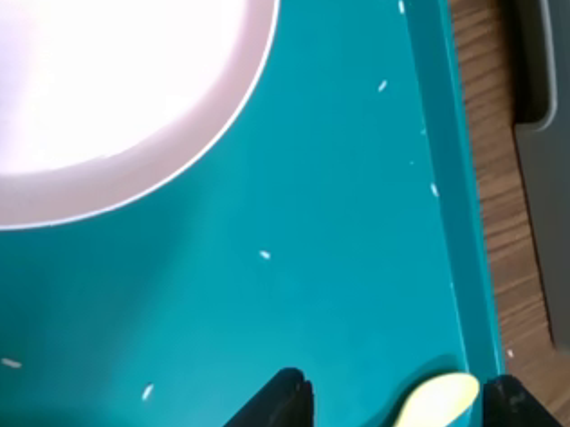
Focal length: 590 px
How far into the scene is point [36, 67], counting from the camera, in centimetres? Roughly 22.9cm.
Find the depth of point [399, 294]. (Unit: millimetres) Maybe 306mm.
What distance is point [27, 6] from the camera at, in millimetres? Around 225mm.
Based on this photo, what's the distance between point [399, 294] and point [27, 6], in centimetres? It's about 20.7cm.
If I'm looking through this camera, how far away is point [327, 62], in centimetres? Point [327, 62] sits about 26.9cm away.
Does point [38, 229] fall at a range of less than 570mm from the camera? yep
